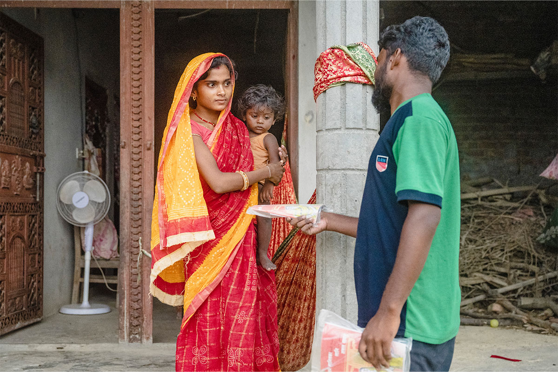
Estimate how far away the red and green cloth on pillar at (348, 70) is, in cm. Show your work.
Endpoints: (314, 76), (376, 59)
Actual span ≈ 27.1 cm
Span in the image = √((376 - 314)² + (76 - 59)²) = 64 px
Focal length ≈ 520 px
Distance from the camera = focal length × actual span / span in the image = 520 × 27.1 / 64 = 220.2 cm
